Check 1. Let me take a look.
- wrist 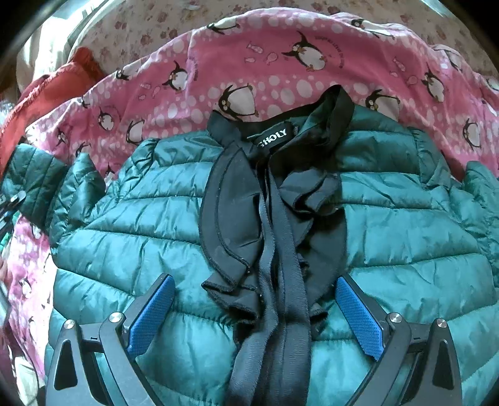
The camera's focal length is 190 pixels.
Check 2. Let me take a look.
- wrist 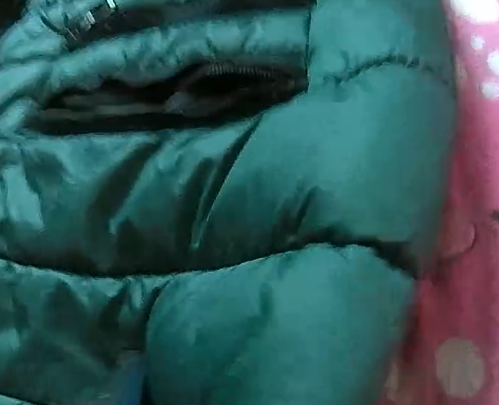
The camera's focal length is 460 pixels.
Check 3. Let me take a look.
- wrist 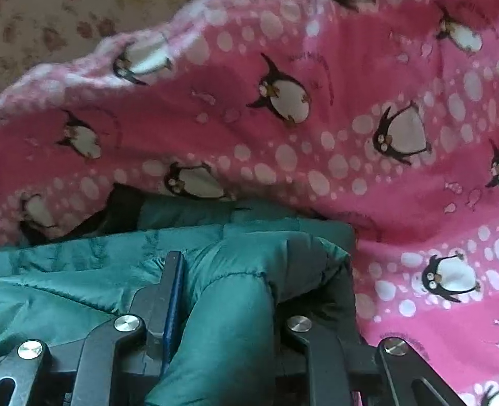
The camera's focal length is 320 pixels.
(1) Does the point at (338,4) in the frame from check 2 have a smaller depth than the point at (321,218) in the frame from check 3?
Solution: Yes.
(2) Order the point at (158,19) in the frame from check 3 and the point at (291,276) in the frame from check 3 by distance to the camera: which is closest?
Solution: point at (291,276) in the frame from check 3
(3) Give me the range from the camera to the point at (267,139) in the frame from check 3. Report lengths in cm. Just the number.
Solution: 25.7
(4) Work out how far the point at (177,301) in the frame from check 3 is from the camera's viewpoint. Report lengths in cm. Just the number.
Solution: 9.6
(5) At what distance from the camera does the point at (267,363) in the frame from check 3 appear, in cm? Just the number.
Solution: 8.0
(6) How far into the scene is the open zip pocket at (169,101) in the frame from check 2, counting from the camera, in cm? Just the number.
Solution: 13.6
